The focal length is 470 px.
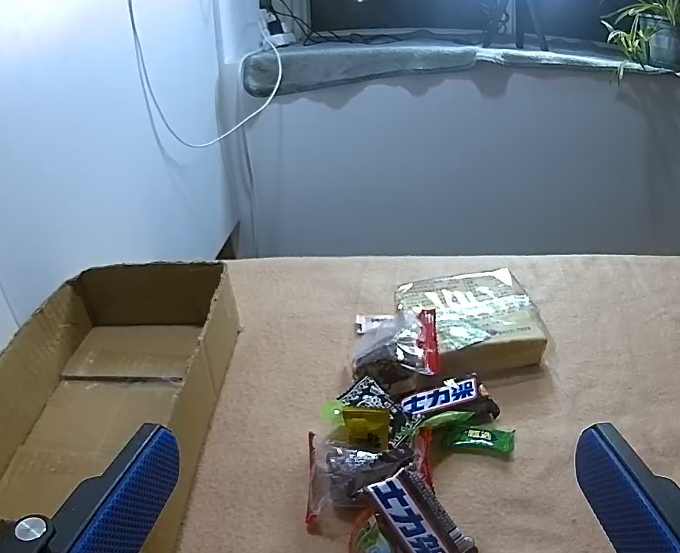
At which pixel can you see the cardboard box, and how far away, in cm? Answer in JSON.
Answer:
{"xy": [110, 379], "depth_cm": 35.4}

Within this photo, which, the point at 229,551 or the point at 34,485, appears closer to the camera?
the point at 229,551

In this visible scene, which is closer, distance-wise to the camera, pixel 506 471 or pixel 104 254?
pixel 506 471

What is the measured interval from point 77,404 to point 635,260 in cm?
57.7

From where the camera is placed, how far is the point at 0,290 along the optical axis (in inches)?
11.98

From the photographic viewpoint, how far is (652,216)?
859 mm

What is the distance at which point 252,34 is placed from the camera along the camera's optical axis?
3.140ft

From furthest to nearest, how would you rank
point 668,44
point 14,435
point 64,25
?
point 668,44, point 64,25, point 14,435

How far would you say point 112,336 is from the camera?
1.333 ft

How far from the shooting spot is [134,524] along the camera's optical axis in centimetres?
8.2

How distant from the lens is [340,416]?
0.916 feet

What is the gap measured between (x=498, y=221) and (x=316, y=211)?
362mm

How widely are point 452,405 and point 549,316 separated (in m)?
0.16

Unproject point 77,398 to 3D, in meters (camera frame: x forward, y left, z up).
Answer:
(0.336, 0.217, -0.097)

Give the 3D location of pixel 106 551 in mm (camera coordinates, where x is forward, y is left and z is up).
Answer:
(70, 45, -51)

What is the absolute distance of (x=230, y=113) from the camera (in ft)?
2.72

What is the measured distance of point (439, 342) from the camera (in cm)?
33.1

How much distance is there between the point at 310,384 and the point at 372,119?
61.1 centimetres
